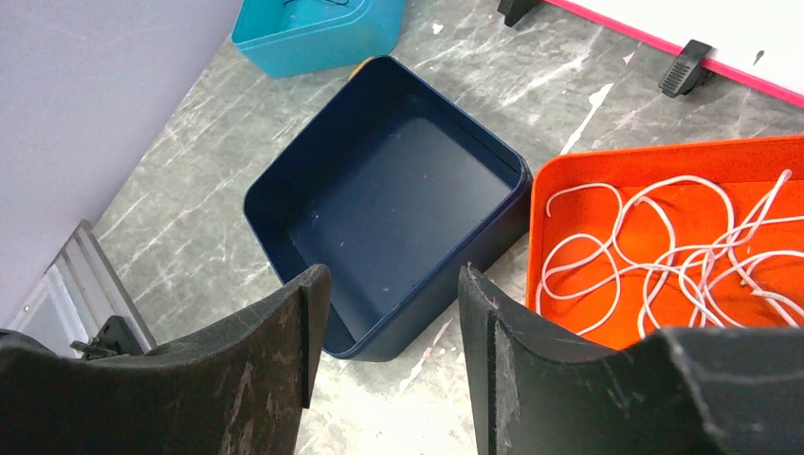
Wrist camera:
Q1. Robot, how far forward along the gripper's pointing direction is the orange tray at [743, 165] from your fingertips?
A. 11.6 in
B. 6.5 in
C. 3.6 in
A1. C

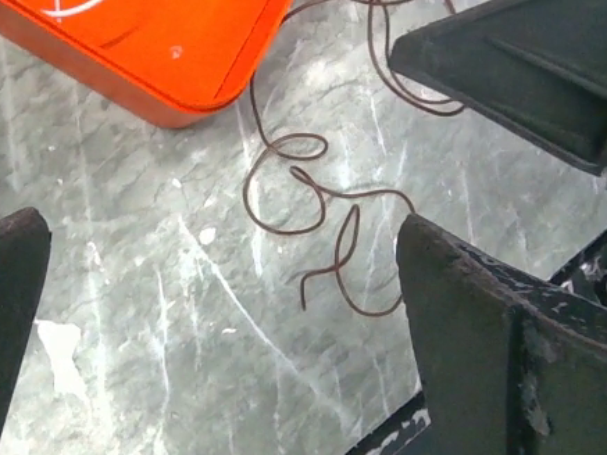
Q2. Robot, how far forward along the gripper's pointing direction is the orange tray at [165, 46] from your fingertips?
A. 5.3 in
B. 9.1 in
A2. A

